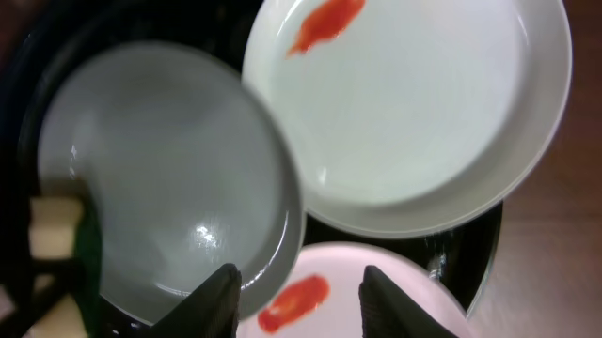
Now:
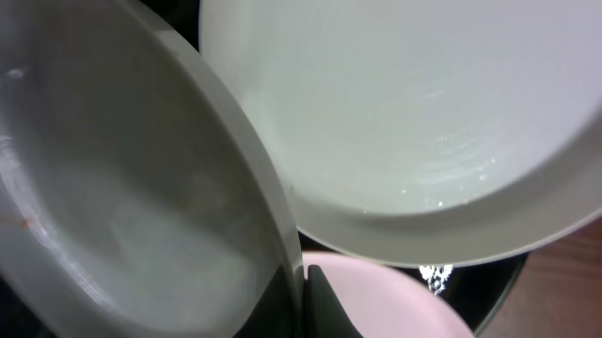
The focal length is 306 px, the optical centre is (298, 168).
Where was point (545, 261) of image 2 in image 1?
[530, 226]
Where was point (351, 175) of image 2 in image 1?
[356, 178]
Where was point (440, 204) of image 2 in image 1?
[426, 189]
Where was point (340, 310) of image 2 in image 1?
on the gripper
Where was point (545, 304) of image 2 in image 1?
[543, 265]
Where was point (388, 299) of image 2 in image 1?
[405, 273]
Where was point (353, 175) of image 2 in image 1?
[357, 178]
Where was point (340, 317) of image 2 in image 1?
on the gripper
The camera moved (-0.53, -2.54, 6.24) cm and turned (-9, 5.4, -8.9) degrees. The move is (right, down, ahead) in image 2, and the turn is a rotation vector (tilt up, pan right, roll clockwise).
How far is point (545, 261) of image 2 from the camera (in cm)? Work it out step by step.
Same point in image 1: (530, 226)
Lens distortion: small
With the camera's turn undone = (530, 226) rotated by (9, -5.4, 8.9) degrees = (476, 205)
Disparity in x = 476 - 545 = -69 px
Pixels from centre = 476 - 298 = 178 px
Depth = (focal length * move right - pixels from centre * move ahead) / disparity = (306 * (-0.53) - 178 * 6.24) / (-69) = (-162.18 - 1110.72) / (-69) = -1272.9 / (-69) = 18.4 cm
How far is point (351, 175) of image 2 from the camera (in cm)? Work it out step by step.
Same point in image 1: (356, 178)
Lens distortion: small
With the camera's turn undone = (356, 178) rotated by (9, -5.4, 8.9) degrees = (328, 137)
Disparity in y = 137 - 175 = -38 px
Pixels from centre = 137 - 168 = -31 px
Depth = (focal length * move down - pixels from centre * move ahead) / disparity = (306 * (-2.54) - (-31) * 6.24) / (-38) = (-777.24 - (-193.44)) / (-38) = -583.8 / (-38) = 15.4 cm
